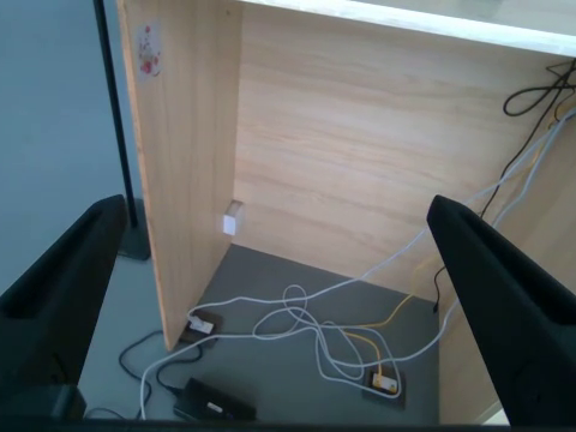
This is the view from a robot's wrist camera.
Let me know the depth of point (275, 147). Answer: 1.146 metres
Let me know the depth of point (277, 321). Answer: 1.246 metres
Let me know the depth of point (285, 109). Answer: 1.073 metres
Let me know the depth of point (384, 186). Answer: 1.151 metres
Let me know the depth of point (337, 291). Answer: 1.344 metres
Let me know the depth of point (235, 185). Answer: 1.264 metres
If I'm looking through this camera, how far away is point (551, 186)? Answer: 0.915 metres
